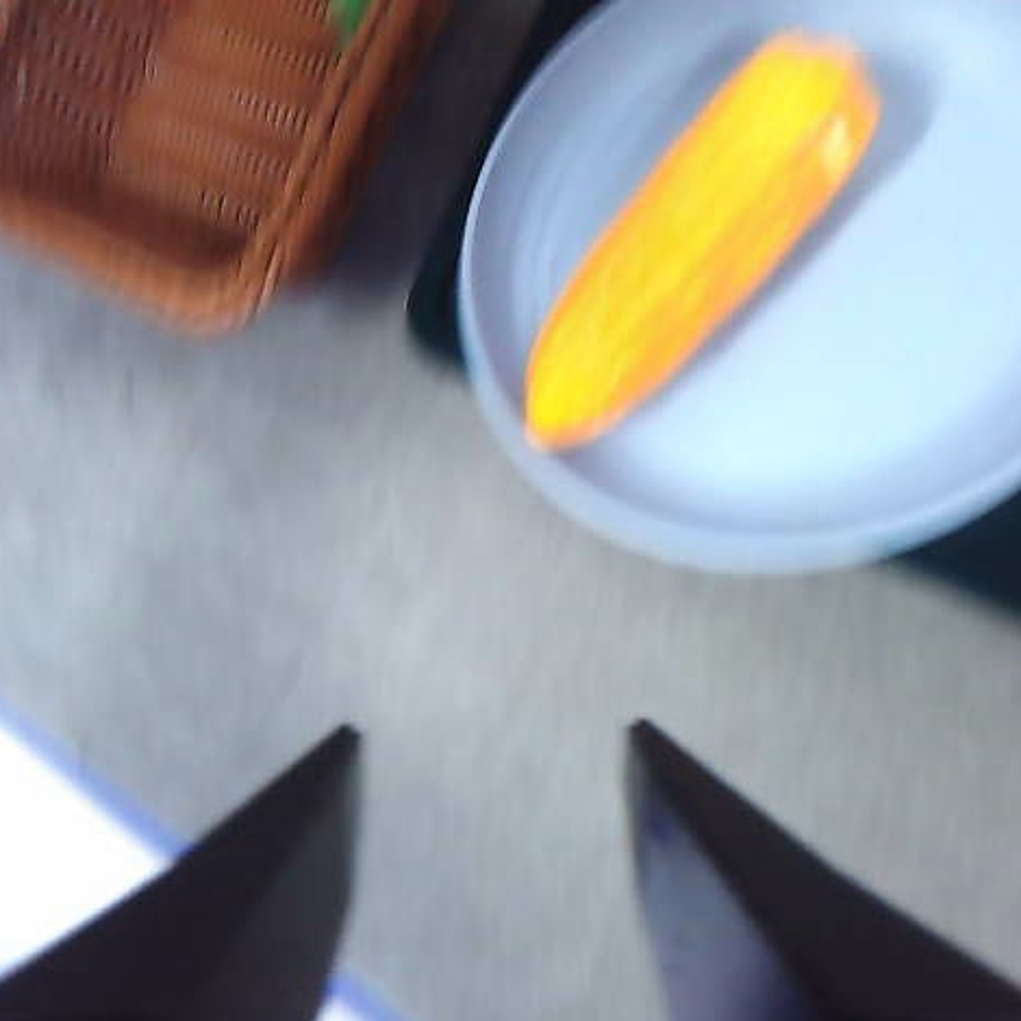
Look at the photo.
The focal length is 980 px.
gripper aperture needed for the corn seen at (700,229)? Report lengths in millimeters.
Approximately 46 mm
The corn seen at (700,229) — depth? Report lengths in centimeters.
Approximately 27.5 cm
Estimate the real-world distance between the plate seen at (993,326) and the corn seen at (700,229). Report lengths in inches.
Approximately 3.5 in
